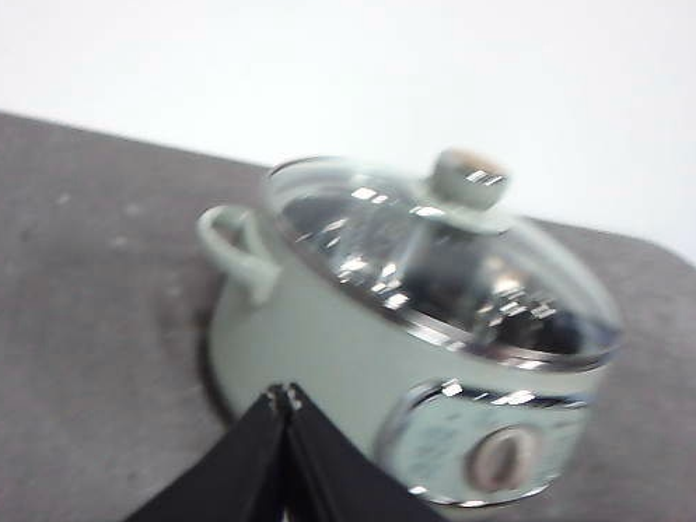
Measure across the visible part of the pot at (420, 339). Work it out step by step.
True size ≈ 23.7 cm
Opposite edges: (201, 217), (594, 392)
Size in the image = √((594 − 201)² + (392 − 217)²) = 430 px
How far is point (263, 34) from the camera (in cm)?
78.1
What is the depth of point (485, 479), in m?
0.33
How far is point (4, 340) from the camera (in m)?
0.42
